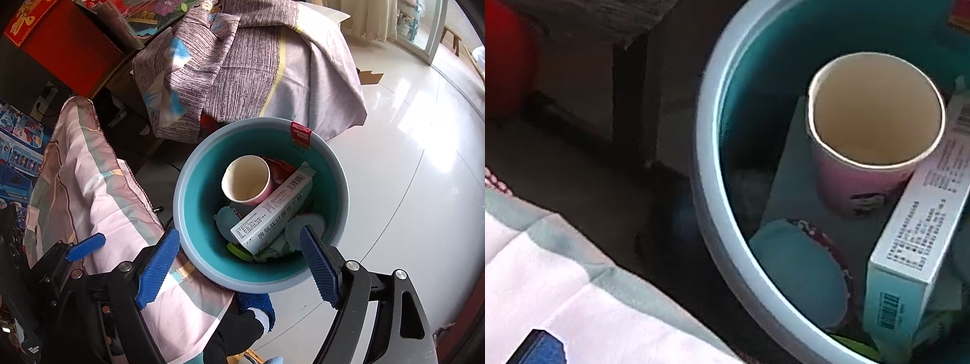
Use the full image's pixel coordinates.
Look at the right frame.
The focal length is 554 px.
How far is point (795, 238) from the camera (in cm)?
31.2
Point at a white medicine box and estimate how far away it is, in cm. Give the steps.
Location: (928, 224)
Opposite edges: (892, 212), (954, 234)
Size in pixels = sqrt((954 - 892)**2 + (234 - 212)**2) = 66 px
Physical size ~ 3.3 cm
Depth = focal length * physical size / size in pixels = 554 * 3.3 / 66 = 27.7 cm
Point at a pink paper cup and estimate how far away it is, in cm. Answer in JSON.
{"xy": [872, 136], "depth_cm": 30.4}
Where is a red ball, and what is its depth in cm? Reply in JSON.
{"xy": [487, 53], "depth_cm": 57.5}
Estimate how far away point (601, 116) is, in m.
0.672
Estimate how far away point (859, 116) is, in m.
0.299
